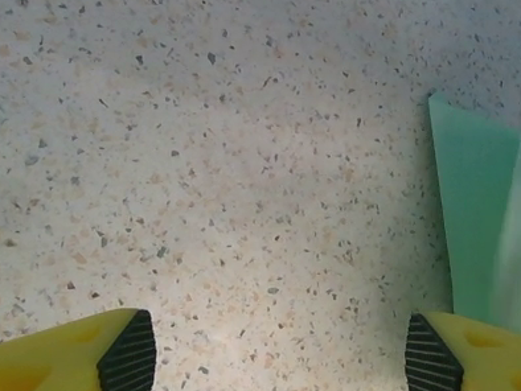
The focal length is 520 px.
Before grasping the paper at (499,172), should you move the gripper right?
yes
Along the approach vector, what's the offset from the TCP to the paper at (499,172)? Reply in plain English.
The approach-axis offset between the TCP and the paper at (499,172) is 6.8 in.
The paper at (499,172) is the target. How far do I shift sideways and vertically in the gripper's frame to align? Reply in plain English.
Aligning the claw with the paper at (499,172) in the gripper's own frame takes 4.6 in to the right and 2.5 in down.
